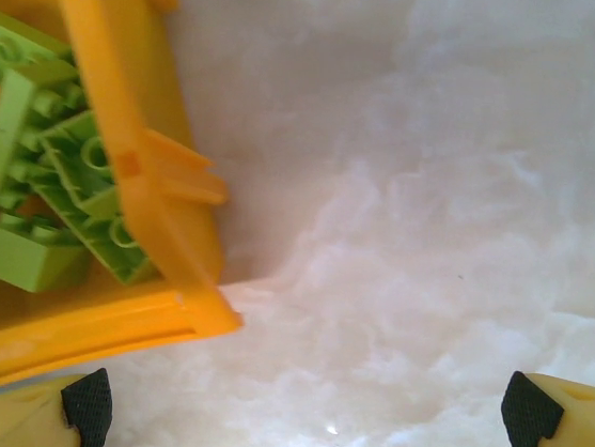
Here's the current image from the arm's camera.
- Say the depth of the point at <109, 209>. I need it in metres.
- 0.153 m
- What's the distance from my viewpoint to the point at <29, 445> (metres)?
- 0.068 m
- How far is the point at <479, 311> from where the picture was taken (metres)?
- 0.168 m
- Depth to the point at <235, 118>, please. I need it in metres.
- 0.188 m
- What's the depth of the point at <420, 51> in this frame (metres)?
- 0.174 m
- How far would I have to move to get from the point at <235, 118> to the point at <479, 311> in a straight line (metres)?
- 0.132 m
- Measure the straight-line distance from the point at <26, 172> to the point at <109, 209>. I need it in metres.
- 0.043 m
